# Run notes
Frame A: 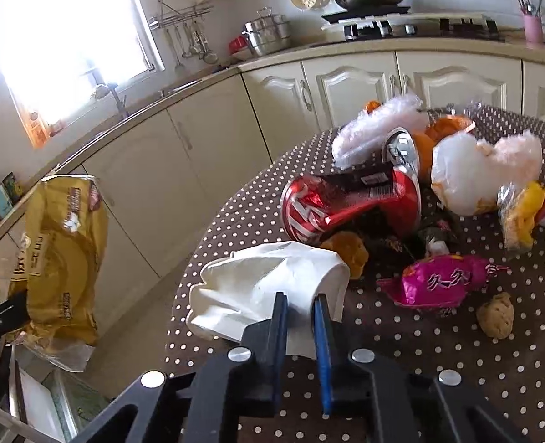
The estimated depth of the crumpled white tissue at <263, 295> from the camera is 13.5 centimetres.
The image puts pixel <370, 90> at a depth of 89.5 centimetres.
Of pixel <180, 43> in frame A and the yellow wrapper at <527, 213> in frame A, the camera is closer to the yellow wrapper at <527, 213> in frame A.
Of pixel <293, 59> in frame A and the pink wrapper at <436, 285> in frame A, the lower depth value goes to the pink wrapper at <436, 285> in frame A.
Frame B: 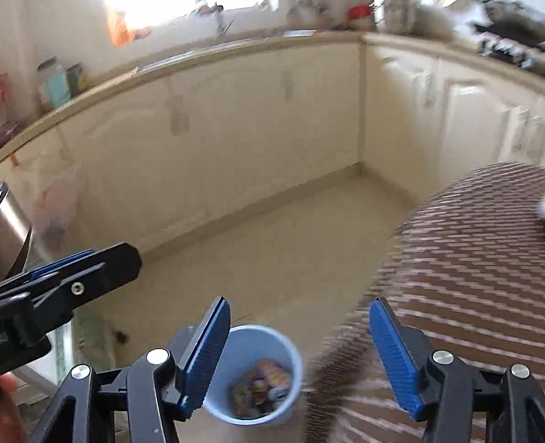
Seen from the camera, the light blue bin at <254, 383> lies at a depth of 71.1 centimetres.
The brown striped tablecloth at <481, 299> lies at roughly 14.8 centimetres from the camera.
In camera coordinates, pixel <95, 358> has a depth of 64.1 centimetres.
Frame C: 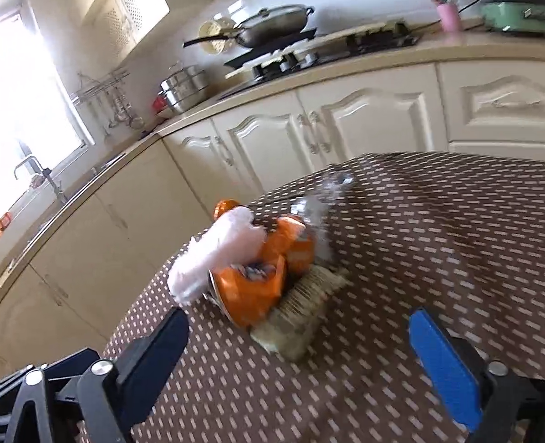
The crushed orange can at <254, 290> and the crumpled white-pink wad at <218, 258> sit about 5.9 centimetres from each other.
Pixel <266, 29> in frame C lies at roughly 89.9 centimetres from the camera.
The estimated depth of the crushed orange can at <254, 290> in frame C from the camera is 19.5 centimetres.
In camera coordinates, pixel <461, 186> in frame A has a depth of 16.6 centimetres.
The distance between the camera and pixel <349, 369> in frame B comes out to 22.1 centimetres.
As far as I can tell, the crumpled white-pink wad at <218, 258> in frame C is 23.9 centimetres from the camera.
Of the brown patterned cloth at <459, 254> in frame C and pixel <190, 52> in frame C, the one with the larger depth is pixel <190, 52> in frame C.
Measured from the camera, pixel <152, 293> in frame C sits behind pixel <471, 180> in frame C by 10.0 centimetres.
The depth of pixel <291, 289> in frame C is 21.3 centimetres.
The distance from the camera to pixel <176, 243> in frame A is 132.4 centimetres.
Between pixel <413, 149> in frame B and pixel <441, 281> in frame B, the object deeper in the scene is pixel <413, 149> in frame B.
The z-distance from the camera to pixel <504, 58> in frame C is 40.0 centimetres.
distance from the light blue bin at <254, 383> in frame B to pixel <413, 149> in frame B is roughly 112.0 centimetres
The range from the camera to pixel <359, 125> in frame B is 136.0 centimetres.
